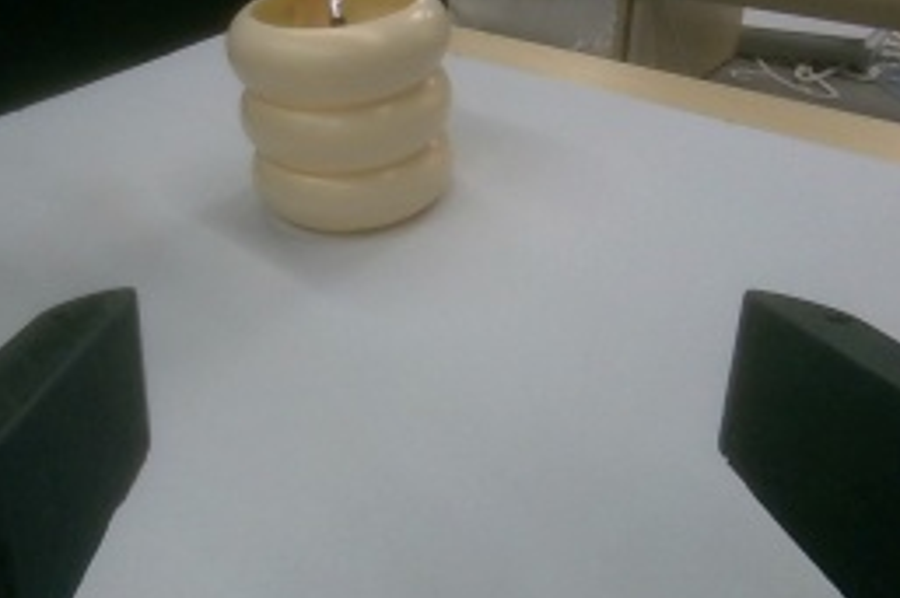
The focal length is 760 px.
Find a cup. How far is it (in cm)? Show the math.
Pixel: (344, 103)
Endpoints: (243, 104), (450, 104)
Size in pixels = 450 − 243 = 207 px
Real size ≈ 9.5 cm
Depth = focal length × real size / size in pixels = 760 × 9.5 / 207 = 34.9 cm
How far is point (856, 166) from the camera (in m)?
0.377
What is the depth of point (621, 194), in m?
0.375
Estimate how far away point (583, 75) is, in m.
0.555
